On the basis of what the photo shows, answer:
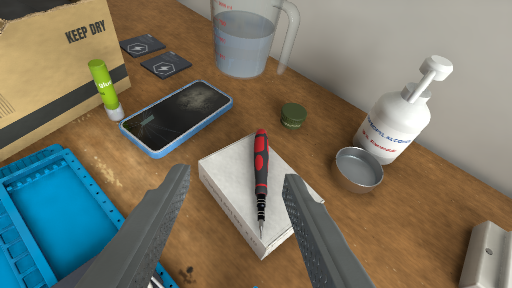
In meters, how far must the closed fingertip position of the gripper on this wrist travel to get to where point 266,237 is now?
0.093

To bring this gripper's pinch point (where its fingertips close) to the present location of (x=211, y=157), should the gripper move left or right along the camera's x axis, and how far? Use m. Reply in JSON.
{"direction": "left", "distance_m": 0.038}

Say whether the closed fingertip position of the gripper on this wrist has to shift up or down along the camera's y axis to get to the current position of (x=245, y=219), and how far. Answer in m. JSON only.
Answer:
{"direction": "down", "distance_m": 0.049}

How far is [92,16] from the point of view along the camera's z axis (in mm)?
294

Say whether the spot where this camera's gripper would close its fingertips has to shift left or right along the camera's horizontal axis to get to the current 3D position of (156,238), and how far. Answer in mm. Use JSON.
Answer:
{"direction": "left", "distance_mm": 25}

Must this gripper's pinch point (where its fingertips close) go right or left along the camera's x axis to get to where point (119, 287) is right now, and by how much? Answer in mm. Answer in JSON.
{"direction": "left", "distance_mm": 26}

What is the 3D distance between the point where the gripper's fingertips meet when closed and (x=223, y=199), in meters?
0.104

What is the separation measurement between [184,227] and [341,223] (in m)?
0.179

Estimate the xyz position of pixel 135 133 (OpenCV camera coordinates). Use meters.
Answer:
(-0.157, -0.014, 0.320)

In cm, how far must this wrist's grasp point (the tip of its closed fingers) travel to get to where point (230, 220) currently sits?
12.4

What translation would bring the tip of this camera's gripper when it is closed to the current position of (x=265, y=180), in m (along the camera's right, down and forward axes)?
(0.022, 0.014, 0.091)

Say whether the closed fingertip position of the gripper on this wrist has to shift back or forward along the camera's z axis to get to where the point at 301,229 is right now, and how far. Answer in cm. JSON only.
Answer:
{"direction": "back", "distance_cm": 4.7}

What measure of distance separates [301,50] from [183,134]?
288 millimetres

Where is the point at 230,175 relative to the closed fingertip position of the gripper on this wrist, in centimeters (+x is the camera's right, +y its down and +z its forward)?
(-1.5, 1.0, 10.3)

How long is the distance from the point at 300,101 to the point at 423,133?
0.673 ft

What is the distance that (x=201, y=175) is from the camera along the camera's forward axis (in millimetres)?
289

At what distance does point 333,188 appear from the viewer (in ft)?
1.051

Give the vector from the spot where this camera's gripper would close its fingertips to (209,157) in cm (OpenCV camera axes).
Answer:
(-4.1, -0.9, 11.4)

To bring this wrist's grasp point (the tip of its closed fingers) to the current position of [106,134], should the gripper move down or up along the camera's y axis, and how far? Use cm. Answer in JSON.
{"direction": "up", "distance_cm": 3.7}

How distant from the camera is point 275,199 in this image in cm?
25.7
